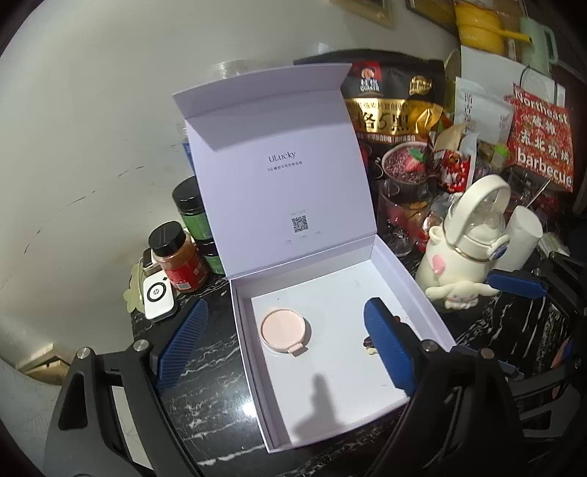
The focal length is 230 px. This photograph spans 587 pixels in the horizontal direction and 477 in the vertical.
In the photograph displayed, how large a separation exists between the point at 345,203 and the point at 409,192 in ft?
0.480

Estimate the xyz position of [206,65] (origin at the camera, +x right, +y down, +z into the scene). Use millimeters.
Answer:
(-138, -293, 291)

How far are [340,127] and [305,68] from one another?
97 mm

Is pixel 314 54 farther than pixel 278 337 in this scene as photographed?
Yes

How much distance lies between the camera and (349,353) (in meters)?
0.248

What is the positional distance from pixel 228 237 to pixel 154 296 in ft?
0.613

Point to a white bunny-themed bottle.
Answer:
(466,250)

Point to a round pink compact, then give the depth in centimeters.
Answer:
(283, 328), 26.7 centimeters

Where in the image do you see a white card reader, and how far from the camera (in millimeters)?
(158, 297), 324 millimeters

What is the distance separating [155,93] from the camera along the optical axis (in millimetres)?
275

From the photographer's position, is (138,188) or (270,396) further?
(138,188)

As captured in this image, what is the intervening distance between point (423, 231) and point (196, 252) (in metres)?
0.374

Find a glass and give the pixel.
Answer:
[404, 217]

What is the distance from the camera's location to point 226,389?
0.231m

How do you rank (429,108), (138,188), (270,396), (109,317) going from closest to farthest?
(270,396) → (429,108) → (138,188) → (109,317)

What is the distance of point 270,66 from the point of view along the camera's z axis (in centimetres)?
34.2

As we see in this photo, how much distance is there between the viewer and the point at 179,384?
23.5 cm

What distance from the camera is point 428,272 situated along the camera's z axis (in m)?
0.244

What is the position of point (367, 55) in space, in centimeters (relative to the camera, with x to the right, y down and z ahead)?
(11.8, -26.0, 23.4)

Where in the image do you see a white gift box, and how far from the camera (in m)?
(415, 286), 0.246 m

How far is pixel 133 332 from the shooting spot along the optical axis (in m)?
0.300

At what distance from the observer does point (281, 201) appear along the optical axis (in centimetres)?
28.5
